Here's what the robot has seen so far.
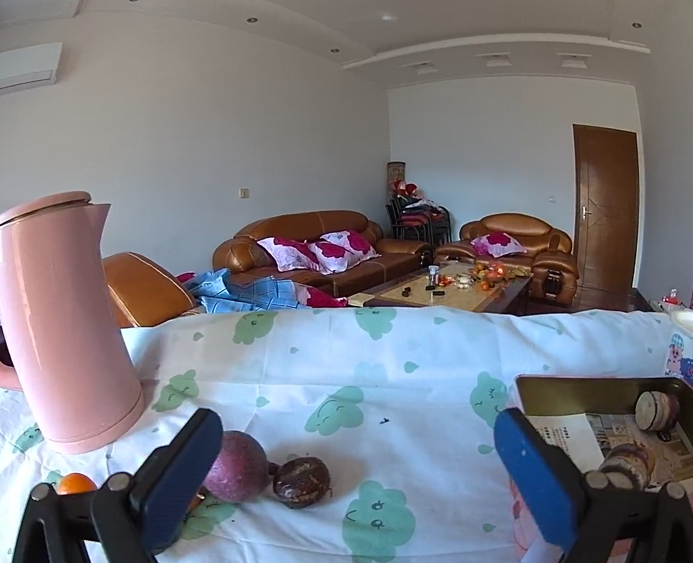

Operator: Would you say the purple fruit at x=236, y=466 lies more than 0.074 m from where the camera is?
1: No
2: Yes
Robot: 2
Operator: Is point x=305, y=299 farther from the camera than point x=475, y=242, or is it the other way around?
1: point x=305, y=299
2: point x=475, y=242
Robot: 2
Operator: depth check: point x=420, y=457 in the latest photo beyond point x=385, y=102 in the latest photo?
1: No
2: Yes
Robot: 1
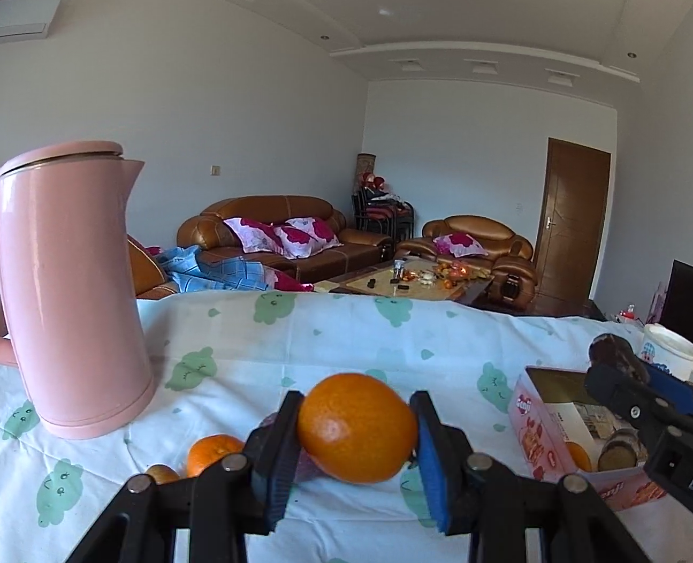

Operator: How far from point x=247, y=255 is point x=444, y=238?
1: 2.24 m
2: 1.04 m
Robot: 1
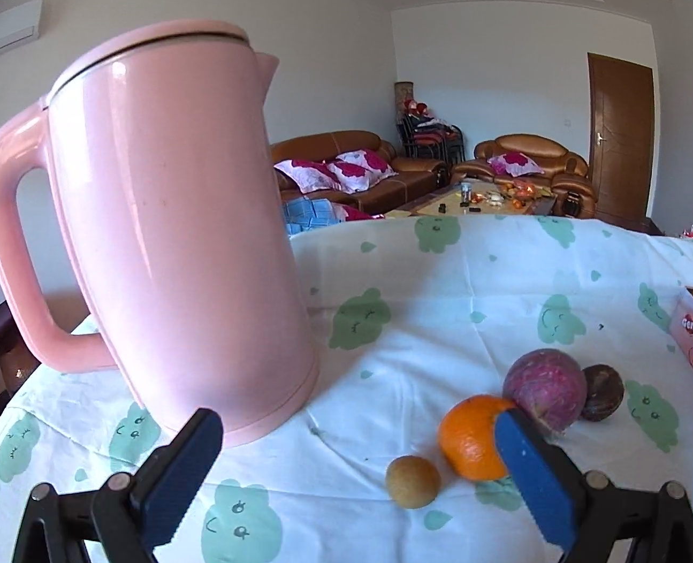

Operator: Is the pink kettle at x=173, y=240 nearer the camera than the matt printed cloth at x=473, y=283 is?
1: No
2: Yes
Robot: 2
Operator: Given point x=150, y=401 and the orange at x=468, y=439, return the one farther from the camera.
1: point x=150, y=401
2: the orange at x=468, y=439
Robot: 1
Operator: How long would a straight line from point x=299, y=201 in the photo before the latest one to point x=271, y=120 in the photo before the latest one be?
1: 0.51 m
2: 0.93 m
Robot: 2
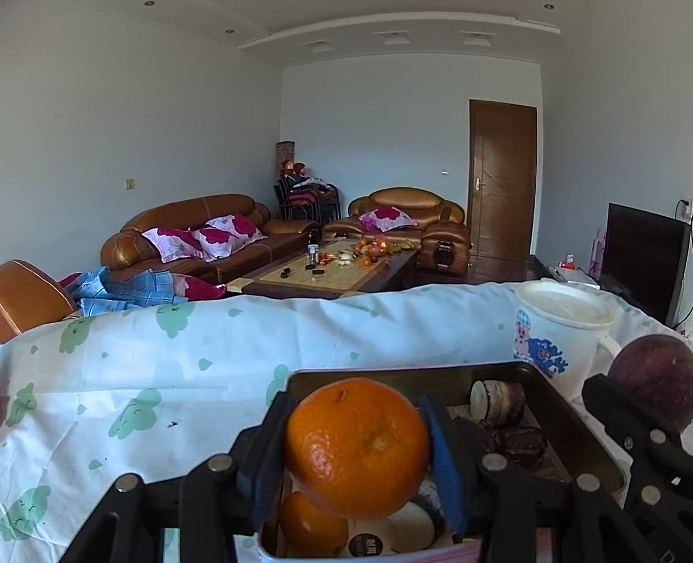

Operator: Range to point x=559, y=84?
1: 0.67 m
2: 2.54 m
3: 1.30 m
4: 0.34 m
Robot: 2
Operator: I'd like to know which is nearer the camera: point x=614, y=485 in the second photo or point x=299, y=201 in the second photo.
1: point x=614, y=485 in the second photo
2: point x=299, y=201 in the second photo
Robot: 1
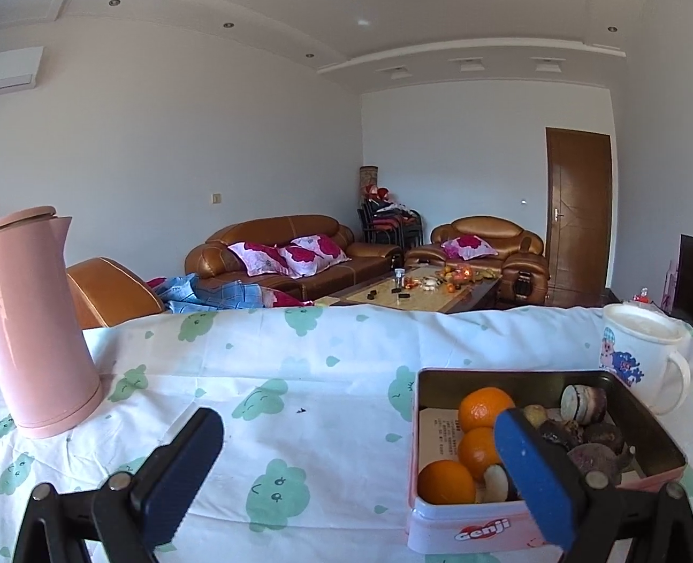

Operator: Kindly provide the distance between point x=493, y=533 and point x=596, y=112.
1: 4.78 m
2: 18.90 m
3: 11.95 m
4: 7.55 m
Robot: 1
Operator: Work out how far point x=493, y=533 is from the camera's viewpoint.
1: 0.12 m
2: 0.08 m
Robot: 1
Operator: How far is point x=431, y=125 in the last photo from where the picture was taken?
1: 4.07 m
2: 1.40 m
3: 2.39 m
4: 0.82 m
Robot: 1
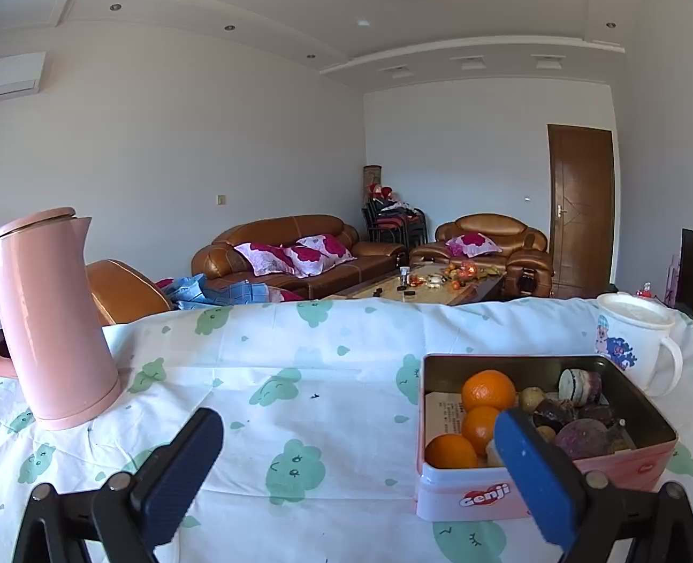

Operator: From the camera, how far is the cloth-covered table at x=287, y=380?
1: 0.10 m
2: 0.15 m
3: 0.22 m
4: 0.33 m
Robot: 4
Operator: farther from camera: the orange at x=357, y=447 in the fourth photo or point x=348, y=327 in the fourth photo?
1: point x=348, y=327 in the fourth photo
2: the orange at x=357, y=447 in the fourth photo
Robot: 1
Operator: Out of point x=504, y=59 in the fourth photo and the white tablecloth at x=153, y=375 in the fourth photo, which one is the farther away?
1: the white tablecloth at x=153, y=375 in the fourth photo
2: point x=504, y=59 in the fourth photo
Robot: 2
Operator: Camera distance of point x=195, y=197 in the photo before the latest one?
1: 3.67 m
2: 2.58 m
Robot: 2
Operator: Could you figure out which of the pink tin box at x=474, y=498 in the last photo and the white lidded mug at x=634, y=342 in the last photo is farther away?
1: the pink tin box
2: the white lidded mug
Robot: 2
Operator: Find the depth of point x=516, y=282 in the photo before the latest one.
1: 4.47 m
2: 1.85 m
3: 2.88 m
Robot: 3
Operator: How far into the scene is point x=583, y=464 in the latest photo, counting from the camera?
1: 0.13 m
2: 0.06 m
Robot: 1
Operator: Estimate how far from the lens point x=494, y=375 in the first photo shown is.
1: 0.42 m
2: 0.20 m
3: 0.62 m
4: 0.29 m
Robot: 4
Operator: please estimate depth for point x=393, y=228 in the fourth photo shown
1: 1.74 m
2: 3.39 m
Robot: 2
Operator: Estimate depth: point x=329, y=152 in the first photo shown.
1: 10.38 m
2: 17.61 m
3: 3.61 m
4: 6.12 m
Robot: 3
